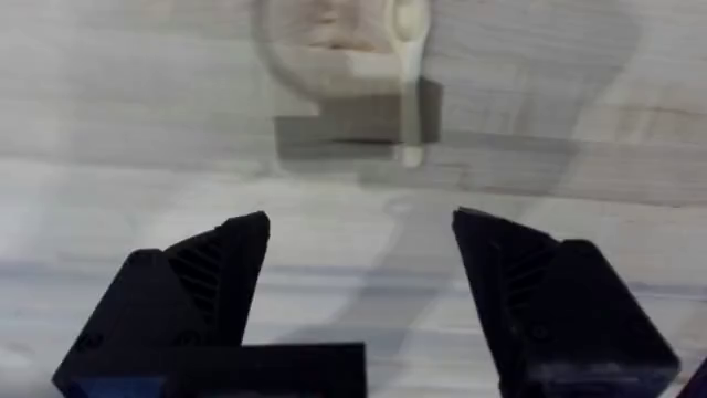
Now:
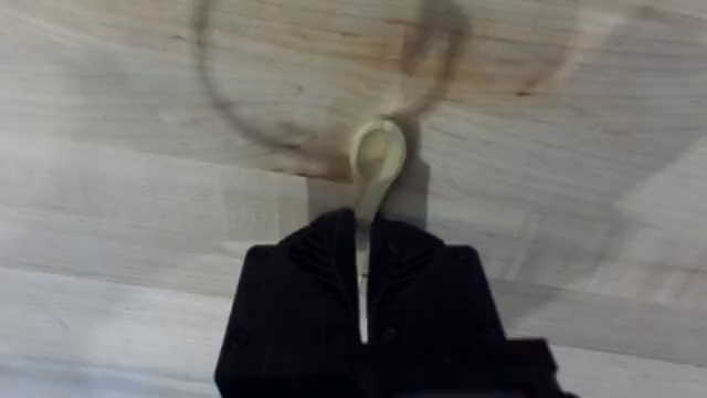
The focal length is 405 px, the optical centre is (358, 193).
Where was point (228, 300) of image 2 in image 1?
[275, 178]
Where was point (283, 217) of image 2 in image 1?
[320, 90]
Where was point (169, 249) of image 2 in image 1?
[226, 131]
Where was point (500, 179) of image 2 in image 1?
[494, 36]
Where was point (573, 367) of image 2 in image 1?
[569, 219]
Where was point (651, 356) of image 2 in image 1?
[632, 200]
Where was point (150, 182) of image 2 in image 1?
[211, 67]
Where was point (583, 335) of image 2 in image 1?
[574, 184]
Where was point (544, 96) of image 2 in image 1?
out of view
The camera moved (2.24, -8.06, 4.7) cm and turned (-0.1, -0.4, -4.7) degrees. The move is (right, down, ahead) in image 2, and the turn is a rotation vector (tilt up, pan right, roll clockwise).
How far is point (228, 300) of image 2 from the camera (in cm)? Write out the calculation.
Match in image 1: (275, 178)
Lens distortion: small
With the camera's turn undone = (275, 178) rotated by (0.1, 0.4, 4.7) degrees = (279, 171)
Shift in y = 171 - 300 = -129 px
Pixels from centre = 171 - 193 = -22 px
Depth = (focal length * move down - pixels from centre * move ahead) / shift = (405 * (-8.06) - (-22) * 4.7) / (-129) = (-3264.3 - (-103.4)) / (-129) = -3160.9 / (-129) = 24.5 cm
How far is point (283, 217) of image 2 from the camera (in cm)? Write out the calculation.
Match in image 1: (320, 90)
Lens distortion: small
With the camera's turn undone = (320, 90) rotated by (0.1, 0.4, 4.7) degrees = (331, 87)
Shift in y = 87 - 217 = -130 px
Pixels from centre = 87 - 193 = -106 px
Depth = (focal length * move down - pixels from centre * move ahead) / shift = (405 * (-8.06) - (-106) * 4.7) / (-130) = (-3264.3 - (-498.2)) / (-130) = -2766.1 / (-130) = 21.3 cm
